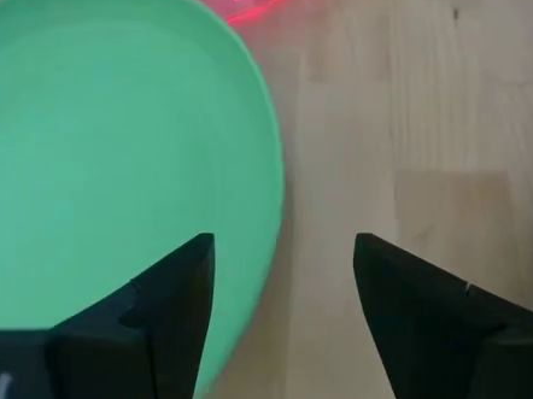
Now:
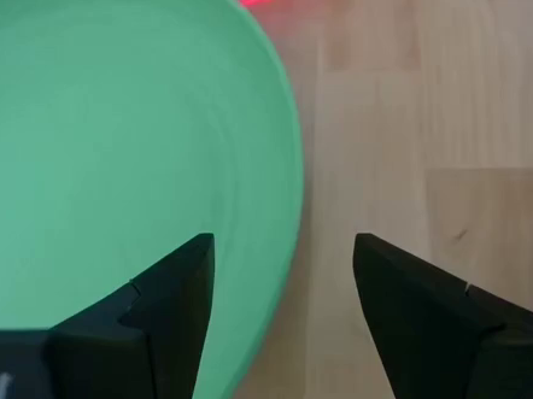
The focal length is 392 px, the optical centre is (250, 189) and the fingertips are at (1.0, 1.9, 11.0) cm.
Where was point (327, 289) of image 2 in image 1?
[310, 284]
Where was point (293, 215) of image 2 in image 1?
[275, 215]
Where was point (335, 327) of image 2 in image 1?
[318, 319]
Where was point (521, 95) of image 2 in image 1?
[479, 105]
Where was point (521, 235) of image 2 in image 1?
[476, 232]
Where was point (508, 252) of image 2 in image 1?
[464, 248]
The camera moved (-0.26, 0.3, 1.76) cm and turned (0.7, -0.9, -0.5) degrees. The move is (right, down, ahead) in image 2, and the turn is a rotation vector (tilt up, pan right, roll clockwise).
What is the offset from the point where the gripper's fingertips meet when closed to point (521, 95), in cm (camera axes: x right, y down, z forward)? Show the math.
Match in image 1: (479, 105)
Lens distortion: small
With the camera's turn undone = (479, 105) rotated by (-0.7, 0.9, 0.5) degrees = (487, 111)
Disparity in x = 487 − 521 = -34 px
Pixels from centre = 487 − 250 = 237 px
Depth = (focal length × move right − pixels from centre × move ahead) ÷ disparity = (392 × (-0.26) − 237 × 1.76) ÷ (-34) = (-101.92 − 417.12) ÷ (-34) = -519.04 ÷ (-34) = 15.3 cm
Right of the camera = (x − centre x) × depth ÷ focal length = (521 − 250) × 15.3 ÷ 392 = 10.6 cm
Down from the camera = (y − centre y) × depth ÷ focal length = (95 − 189) × 15.3 ÷ 392 = -3.7 cm
Offset = (right, down, depth) − fingertips = (10.6, -3.7, 15.3) − (1.0, 1.9, 11.0) = (9.6, -5.6, 4.3) cm
Is that point where the fingertips would close? no
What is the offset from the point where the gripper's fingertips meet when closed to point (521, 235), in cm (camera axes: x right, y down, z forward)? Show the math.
Match in image 1: (476, 232)
Lens distortion: small
With the camera's turn undone = (476, 232) rotated by (-0.7, 0.9, 0.5) degrees = (484, 239)
Disparity in x = 484 − 521 = -37 px
Pixels from centre = 484 − 250 = 234 px
Depth = (focal length × move right − pixels from centre × move ahead) ÷ disparity = (392 × (-0.26) − 234 × 1.76) ÷ (-37) = (-101.92 − 411.84) ÷ (-37) = -513.76 ÷ (-37) = 13.9 cm
Right of the camera ≈ 9.8 cm
Down from the camera ≈ 1.6 cm
Offset = (right, down, depth) − fingertips = (9.8, 1.6, 13.9) − (1.0, 1.9, 11.0) = (8.8, -0.3, 2.9) cm
Is that point where the fingertips would close? no
